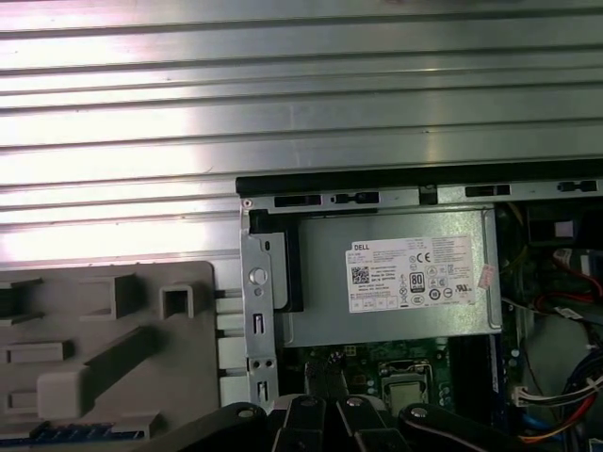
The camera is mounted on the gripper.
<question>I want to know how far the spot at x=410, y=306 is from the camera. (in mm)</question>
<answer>224mm.</answer>
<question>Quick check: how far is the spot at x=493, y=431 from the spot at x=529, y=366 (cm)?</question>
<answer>33.9cm.</answer>
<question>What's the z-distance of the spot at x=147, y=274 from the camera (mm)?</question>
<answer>373mm.</answer>
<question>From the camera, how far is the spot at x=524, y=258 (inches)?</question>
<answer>14.6in.</answer>
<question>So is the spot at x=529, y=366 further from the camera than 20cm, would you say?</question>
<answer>Yes.</answer>
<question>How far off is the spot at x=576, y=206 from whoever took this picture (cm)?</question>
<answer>22.9cm.</answer>
